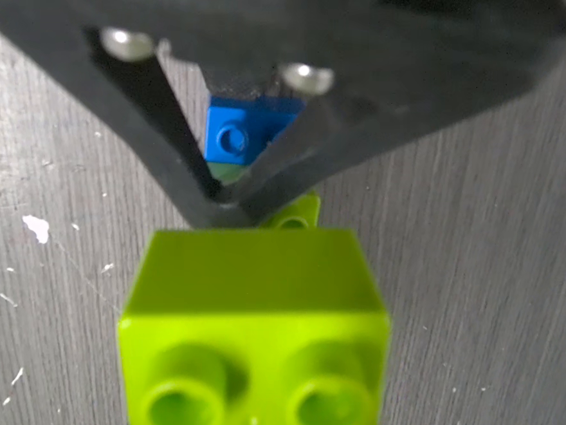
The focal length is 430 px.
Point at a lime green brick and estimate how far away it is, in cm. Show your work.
Location: (255, 323)
Edge pixels: (124, 381), (382, 381)
Apparent size = 382 - 124 = 258 px
Physical size ~ 3.5 cm
Depth = focal length * physical size / apparent size = 430 * 3.5 / 258 = 5.8 cm
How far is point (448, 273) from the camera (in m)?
0.172
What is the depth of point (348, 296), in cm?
6.0
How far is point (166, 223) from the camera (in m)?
0.156
